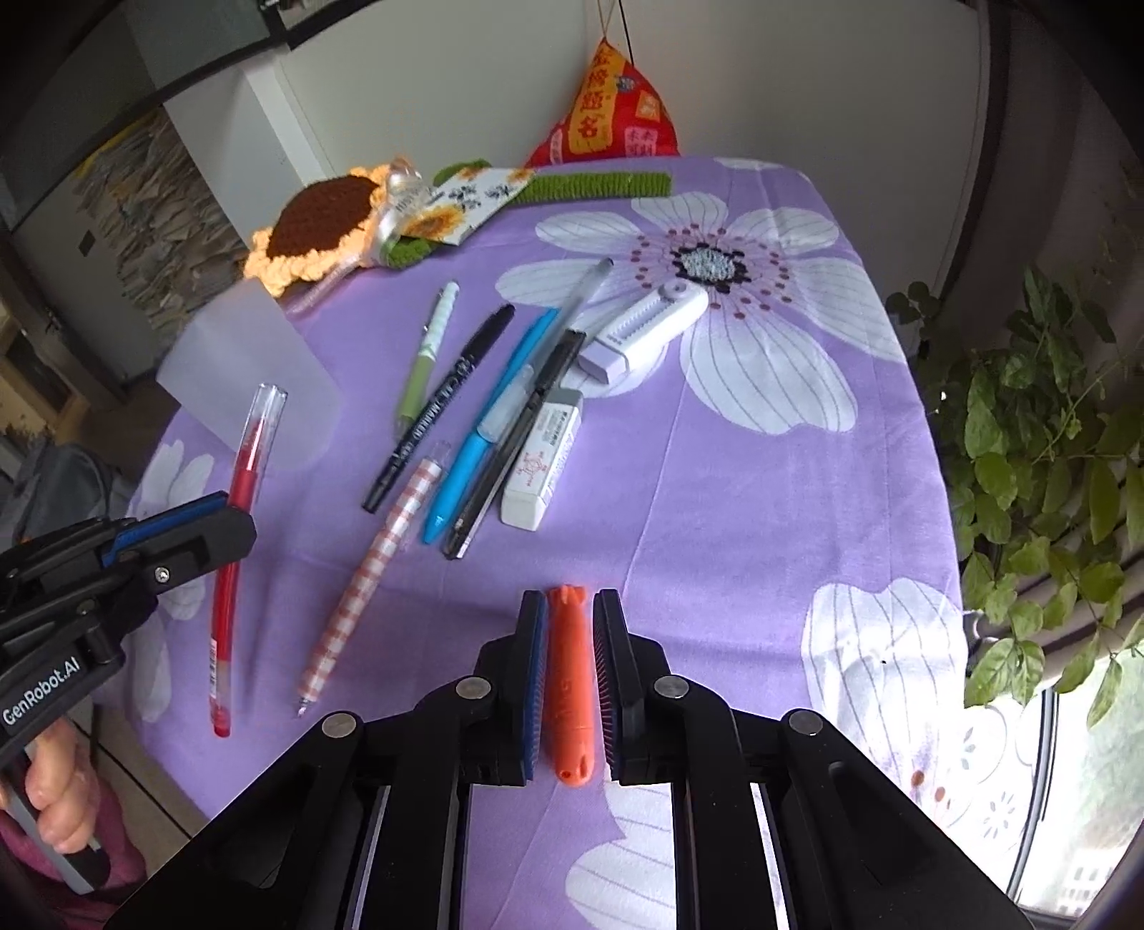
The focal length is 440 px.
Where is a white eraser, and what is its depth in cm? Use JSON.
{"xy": [544, 469], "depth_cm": 17.4}
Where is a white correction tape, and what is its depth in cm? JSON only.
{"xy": [644, 330], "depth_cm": 19.7}
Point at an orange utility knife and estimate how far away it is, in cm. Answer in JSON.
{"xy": [569, 680], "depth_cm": 13.3}
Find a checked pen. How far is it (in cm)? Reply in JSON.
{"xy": [372, 566], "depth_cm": 17.2}
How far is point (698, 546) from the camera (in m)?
0.15
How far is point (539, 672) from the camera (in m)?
0.09
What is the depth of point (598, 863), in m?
0.10
